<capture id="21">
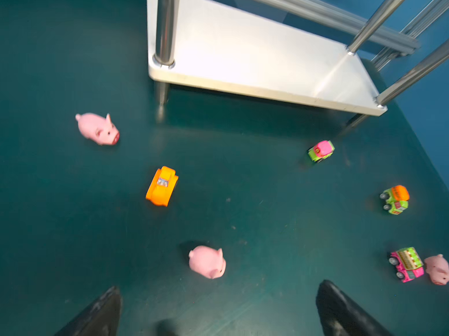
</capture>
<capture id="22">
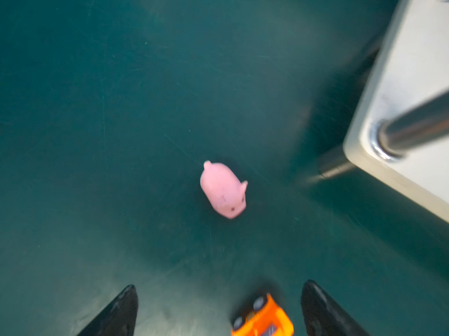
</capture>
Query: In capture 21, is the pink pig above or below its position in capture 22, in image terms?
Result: Above.
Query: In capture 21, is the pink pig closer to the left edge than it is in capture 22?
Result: Yes.
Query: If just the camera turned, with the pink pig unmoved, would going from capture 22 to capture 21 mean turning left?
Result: No.
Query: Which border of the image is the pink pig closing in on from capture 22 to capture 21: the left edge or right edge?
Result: Left edge.
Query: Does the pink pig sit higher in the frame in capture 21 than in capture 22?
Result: Yes.
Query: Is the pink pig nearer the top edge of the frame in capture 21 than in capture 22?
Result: Yes.
